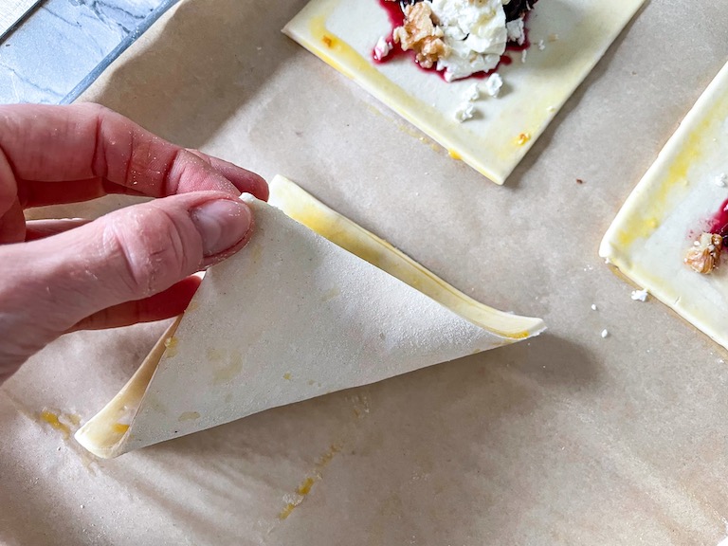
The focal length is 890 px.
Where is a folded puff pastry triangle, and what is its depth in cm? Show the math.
Location: (296, 329)
Opposite edges: (76, 435), (538, 321)
Span in the image = √((538 − 76)² + (435 − 321)²) = 476 px
Real span ≈ 12.5 cm
Distance from the camera = focal length × real span / span in the image = 890 × 12.5 / 476 = 23.4 cm
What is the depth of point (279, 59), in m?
0.293
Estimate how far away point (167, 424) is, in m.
0.236
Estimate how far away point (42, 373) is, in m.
0.269
